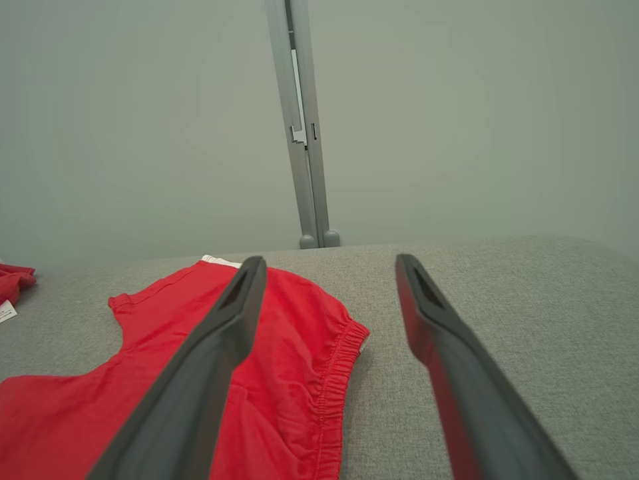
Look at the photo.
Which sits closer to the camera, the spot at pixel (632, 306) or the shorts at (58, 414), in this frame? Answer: the shorts at (58, 414)
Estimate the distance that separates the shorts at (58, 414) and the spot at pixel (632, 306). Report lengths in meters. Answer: 0.504 m
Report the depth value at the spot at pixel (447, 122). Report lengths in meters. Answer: 0.625 m
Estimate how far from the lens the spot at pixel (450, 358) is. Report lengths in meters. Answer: 0.072 m
